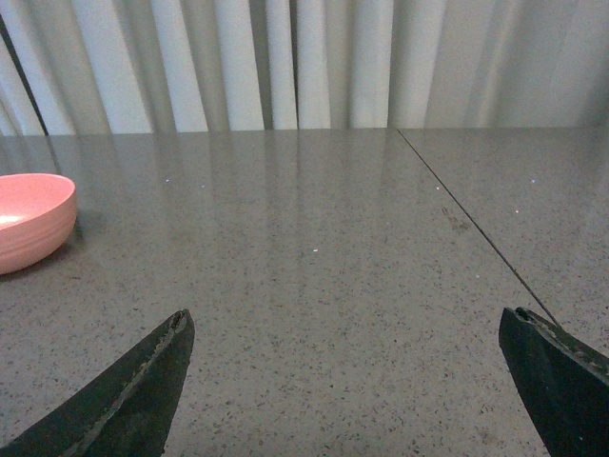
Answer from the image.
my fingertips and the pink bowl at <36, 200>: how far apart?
40.3 cm.
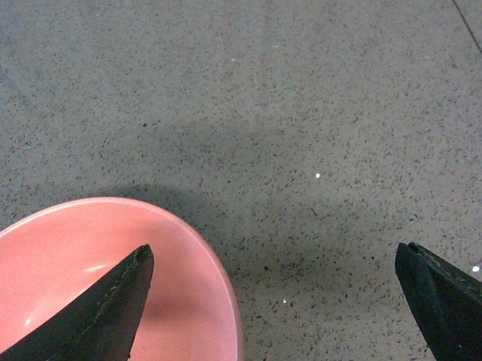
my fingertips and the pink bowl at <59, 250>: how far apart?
12.4 cm.
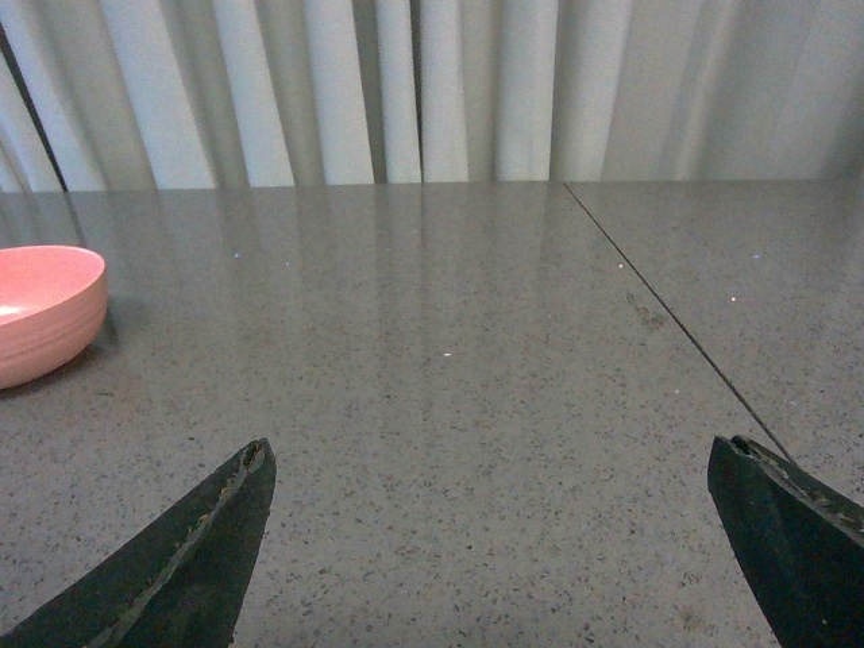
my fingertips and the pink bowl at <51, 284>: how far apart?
40.3 cm.
